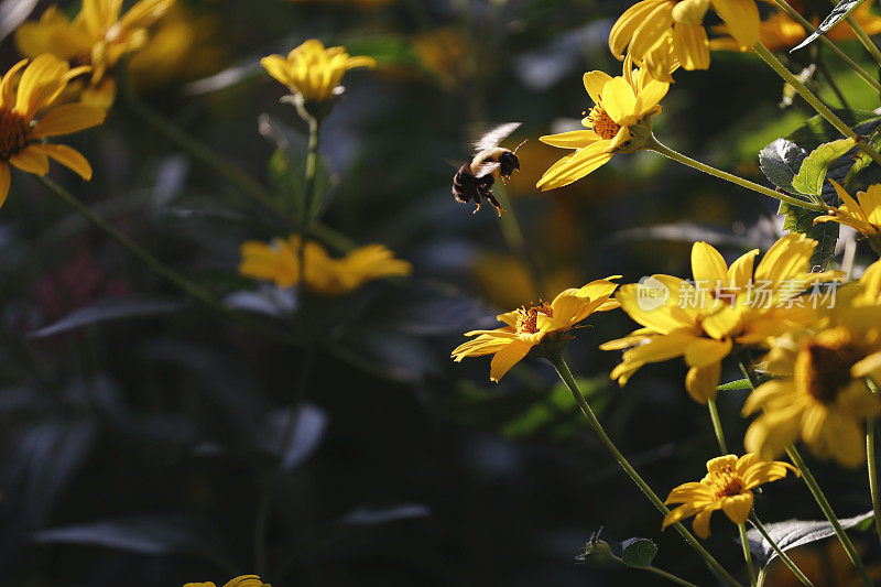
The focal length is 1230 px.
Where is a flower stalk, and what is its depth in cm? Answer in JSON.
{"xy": [629, 468], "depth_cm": 29.7}
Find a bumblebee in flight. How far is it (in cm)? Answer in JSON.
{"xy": [487, 167], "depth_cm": 34.1}
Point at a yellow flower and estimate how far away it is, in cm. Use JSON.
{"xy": [715, 311], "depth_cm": 26.7}
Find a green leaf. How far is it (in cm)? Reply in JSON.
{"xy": [796, 534], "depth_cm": 31.7}
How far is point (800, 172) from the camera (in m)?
0.305
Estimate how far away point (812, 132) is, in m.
0.334
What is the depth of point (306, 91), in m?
0.397
